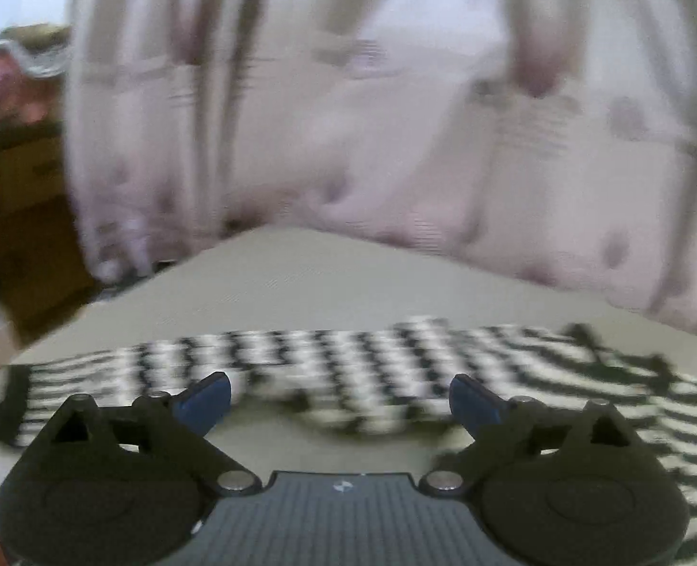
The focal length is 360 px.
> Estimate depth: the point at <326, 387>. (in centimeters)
28.3 cm
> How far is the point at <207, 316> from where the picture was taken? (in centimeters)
36.3 cm
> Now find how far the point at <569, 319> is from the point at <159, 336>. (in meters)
0.547 m
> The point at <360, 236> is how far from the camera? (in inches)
25.2 in
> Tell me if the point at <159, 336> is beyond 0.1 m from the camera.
yes
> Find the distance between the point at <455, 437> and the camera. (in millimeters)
250 mm
